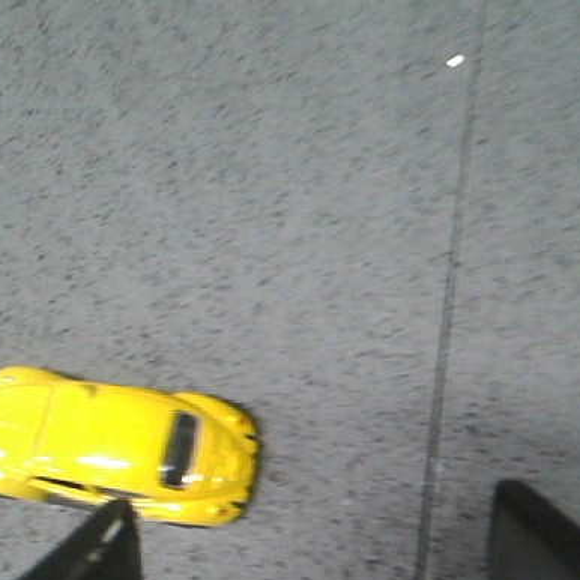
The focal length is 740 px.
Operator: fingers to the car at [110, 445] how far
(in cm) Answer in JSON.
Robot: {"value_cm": 15.0}
